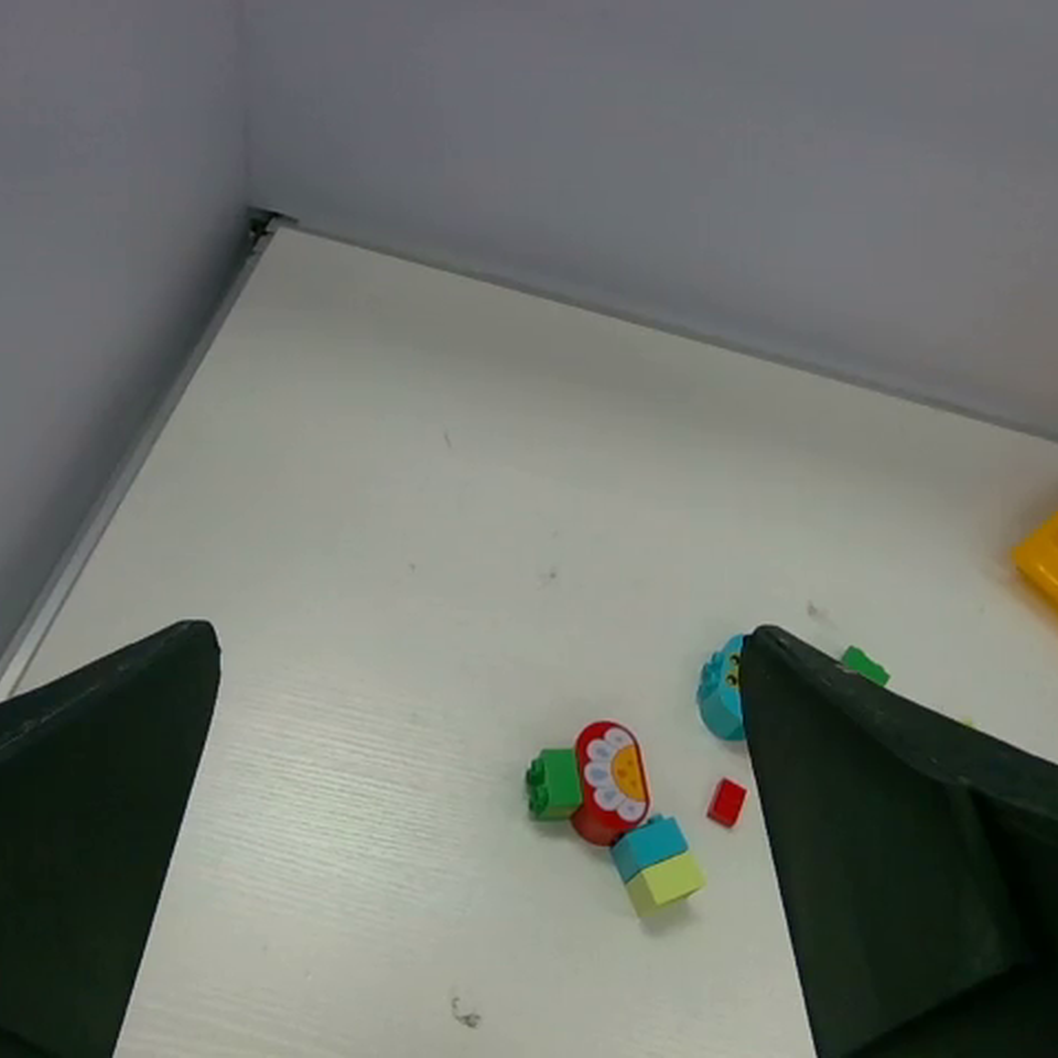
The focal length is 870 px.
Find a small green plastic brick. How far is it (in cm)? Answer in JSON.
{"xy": [554, 783], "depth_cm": 47.1}
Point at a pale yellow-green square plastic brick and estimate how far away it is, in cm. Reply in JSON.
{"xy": [677, 876], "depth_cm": 45.6}
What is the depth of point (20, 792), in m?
0.09
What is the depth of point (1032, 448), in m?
0.76
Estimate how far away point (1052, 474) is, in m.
0.74
